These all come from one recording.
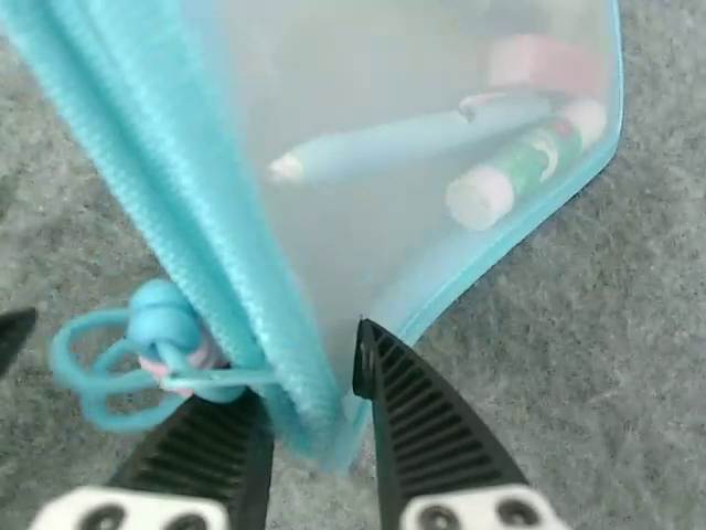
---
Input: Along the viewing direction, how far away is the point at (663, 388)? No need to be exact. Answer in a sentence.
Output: The camera sees the point at (663, 388) at a depth of 22 centimetres.
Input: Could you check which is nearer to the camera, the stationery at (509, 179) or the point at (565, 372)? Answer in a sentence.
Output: Of the stationery at (509, 179) and the point at (565, 372), the shallower in depth is the stationery at (509, 179).
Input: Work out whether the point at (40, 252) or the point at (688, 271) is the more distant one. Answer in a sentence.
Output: Of the point at (40, 252) and the point at (688, 271), the more distant from the viewpoint is the point at (688, 271).
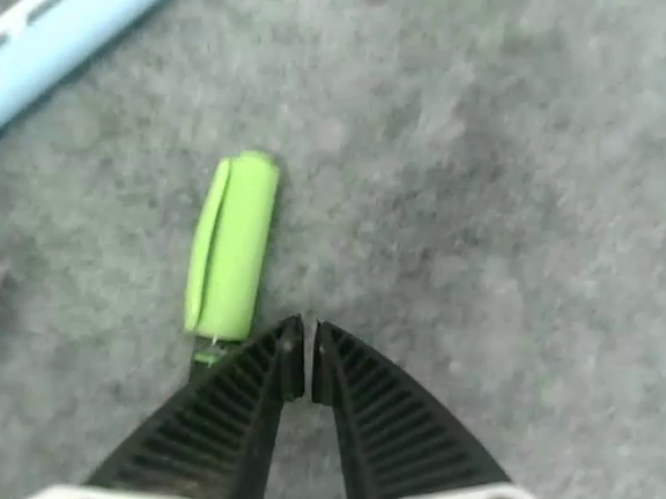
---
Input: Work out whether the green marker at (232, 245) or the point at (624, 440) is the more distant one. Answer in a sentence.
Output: Between the green marker at (232, 245) and the point at (624, 440), the object deeper in the scene is the point at (624, 440).
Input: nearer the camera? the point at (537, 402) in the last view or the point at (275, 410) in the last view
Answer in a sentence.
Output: Depth-wise, of the point at (537, 402) in the last view and the point at (275, 410) in the last view, the nearer is the point at (275, 410) in the last view.
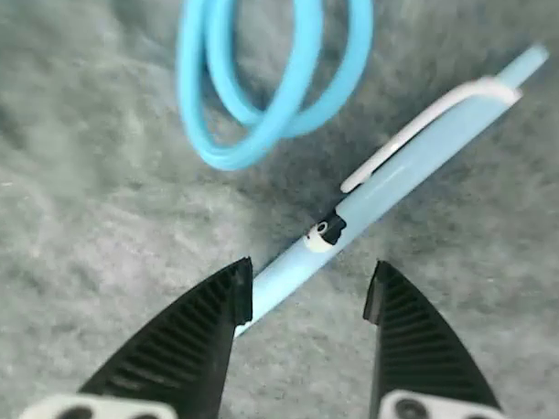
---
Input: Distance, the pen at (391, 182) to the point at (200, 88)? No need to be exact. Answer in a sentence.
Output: In the real scene, the pen at (391, 182) and the point at (200, 88) are separated by 6 centimetres, point to point.
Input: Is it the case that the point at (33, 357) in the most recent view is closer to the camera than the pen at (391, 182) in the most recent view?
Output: nope
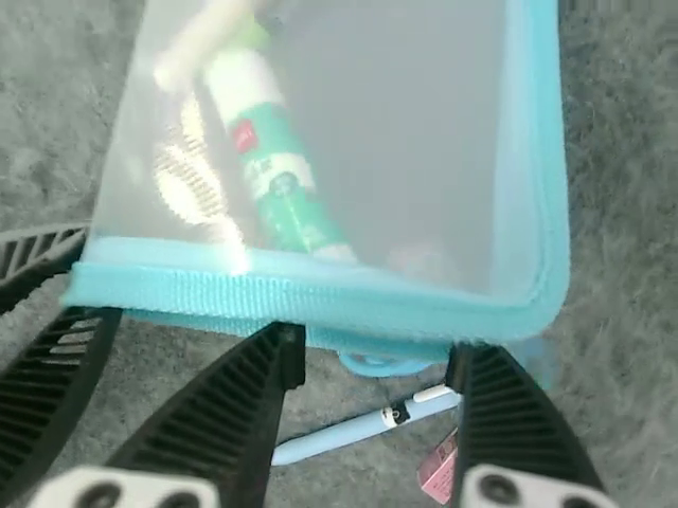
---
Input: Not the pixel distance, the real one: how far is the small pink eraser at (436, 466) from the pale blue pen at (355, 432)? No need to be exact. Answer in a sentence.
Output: The vector from the small pink eraser at (436, 466) to the pale blue pen at (355, 432) has a length of 5 centimetres.
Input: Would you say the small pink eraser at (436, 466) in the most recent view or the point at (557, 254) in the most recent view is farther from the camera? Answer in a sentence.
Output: Measured from the camera, the farther of the small pink eraser at (436, 466) in the most recent view and the point at (557, 254) in the most recent view is the small pink eraser at (436, 466) in the most recent view.
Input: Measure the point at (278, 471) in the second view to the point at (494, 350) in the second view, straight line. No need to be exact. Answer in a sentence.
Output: The point at (278, 471) in the second view and the point at (494, 350) in the second view are 6 centimetres apart.
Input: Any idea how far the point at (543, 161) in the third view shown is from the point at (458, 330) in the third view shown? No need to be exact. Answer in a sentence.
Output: The estimated distance from the point at (458, 330) in the third view shown to the point at (543, 161) in the third view shown is 6 centimetres.
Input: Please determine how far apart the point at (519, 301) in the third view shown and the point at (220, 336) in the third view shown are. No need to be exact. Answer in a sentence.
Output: Going straight from the point at (519, 301) in the third view shown to the point at (220, 336) in the third view shown covers 10 centimetres.
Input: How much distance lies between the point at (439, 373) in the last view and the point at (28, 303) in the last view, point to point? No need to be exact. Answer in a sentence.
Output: From the point at (439, 373) in the last view to the point at (28, 303) in the last view it is 21 centimetres.
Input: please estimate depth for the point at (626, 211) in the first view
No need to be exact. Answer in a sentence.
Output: The camera depth at the point at (626, 211) in the first view is 23 centimetres.
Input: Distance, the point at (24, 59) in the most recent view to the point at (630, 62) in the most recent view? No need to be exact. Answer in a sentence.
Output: The actual distance between the point at (24, 59) in the most recent view and the point at (630, 62) in the most recent view is close to 27 centimetres.
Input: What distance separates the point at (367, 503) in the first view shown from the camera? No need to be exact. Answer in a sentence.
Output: Relative to the camera, the point at (367, 503) in the first view shown sits at a depth of 21 centimetres.
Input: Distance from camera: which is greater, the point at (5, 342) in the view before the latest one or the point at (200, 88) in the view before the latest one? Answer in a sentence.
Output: Comparing how far the point at (5, 342) in the view before the latest one and the point at (200, 88) in the view before the latest one are from the camera, the farther is the point at (5, 342) in the view before the latest one.
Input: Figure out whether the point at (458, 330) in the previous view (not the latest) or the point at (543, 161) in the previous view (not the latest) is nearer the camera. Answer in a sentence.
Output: Looking at the point at (543, 161) in the previous view (not the latest) and the point at (458, 330) in the previous view (not the latest), the camera sits closer to the point at (543, 161) in the previous view (not the latest).
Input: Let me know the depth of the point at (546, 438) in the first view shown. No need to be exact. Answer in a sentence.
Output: The depth of the point at (546, 438) in the first view shown is 22 centimetres.
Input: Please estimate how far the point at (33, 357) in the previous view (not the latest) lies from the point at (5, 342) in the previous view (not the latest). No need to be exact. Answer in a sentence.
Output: The estimated distance from the point at (5, 342) in the previous view (not the latest) to the point at (33, 357) in the previous view (not the latest) is 1 centimetre.
